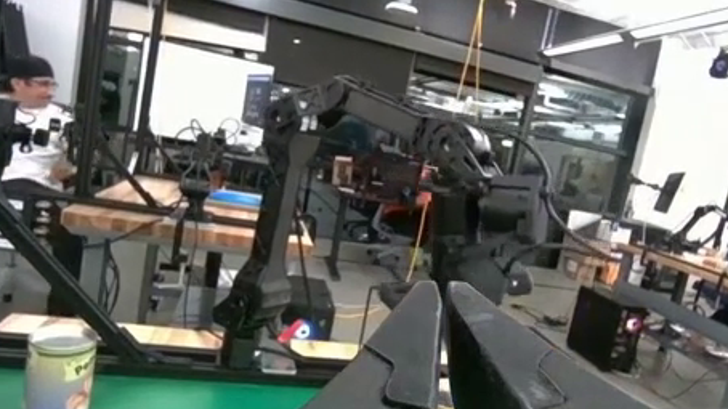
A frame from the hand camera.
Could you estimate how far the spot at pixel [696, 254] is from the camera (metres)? 3.29 m
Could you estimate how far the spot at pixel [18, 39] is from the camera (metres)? 3.72 m
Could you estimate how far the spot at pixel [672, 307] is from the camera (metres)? 3.06 m
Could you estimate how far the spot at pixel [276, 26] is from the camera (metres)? 4.62 m
